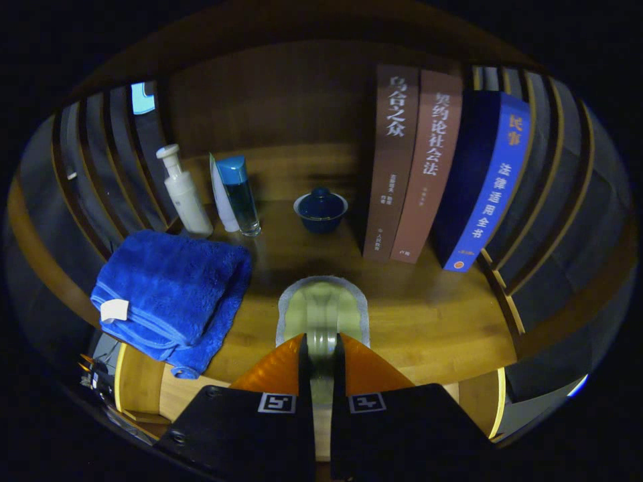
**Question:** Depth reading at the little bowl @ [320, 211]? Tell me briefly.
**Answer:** Roughly 0.299 m from the viewpoint.

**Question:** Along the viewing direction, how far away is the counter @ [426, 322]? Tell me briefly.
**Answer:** About 0.205 m.

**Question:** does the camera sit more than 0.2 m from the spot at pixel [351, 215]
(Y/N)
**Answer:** Y

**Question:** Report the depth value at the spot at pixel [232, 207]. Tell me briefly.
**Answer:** Approximately 0.297 m.

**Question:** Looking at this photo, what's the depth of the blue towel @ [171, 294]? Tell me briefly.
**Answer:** Close to 0.174 m.

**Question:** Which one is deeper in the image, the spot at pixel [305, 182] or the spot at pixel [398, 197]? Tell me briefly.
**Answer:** The spot at pixel [305, 182] lies farther out.

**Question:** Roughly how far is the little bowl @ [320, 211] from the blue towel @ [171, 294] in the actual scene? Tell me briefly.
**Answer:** Around 0.220 m, point to point.

